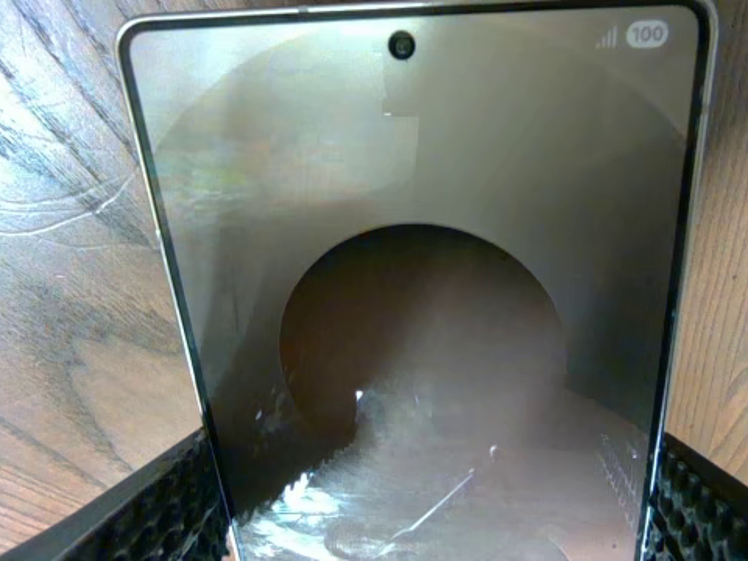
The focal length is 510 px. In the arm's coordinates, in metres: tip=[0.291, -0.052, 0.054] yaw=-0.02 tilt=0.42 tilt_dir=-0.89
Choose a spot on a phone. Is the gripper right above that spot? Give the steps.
Phone: at (421, 161)
Spot straight below the gripper: (442, 460)
Error right in the image ≈ 0.002 m
Error up in the image ≈ 0.053 m
Image right, in the arm's axes = (cos(yaw), sin(yaw)) = (cos(-0.02), sin(-0.02)) = (1.000, -0.020)
Image up, in the arm's axes = (-sin(yaw), cos(yaw)) = (0.020, 1.000)
Move = error right × image right + error up × image up = 0.002 × (1.000, -0.020) + 0.053 × (0.020, 1.000) = (0.003, 0.053) m
Target = tip + move = (0.291, -0.052) + (0.003, 0.053) = (0.294, 0.001) m
Length of the move = √(0.003² + 0.053²) = 0.053 m
Lined up (within 0.02 m)? 0.053 ≥ 0.02, so no
